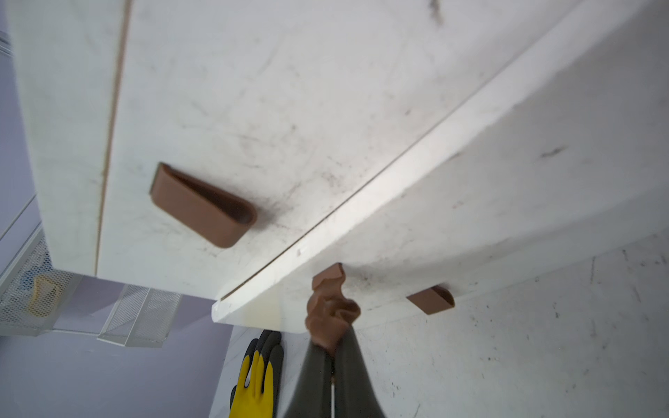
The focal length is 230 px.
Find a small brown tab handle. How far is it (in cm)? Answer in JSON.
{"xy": [217, 214], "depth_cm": 7.8}
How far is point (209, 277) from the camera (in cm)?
14.4
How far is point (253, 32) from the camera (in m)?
0.048
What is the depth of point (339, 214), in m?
0.088
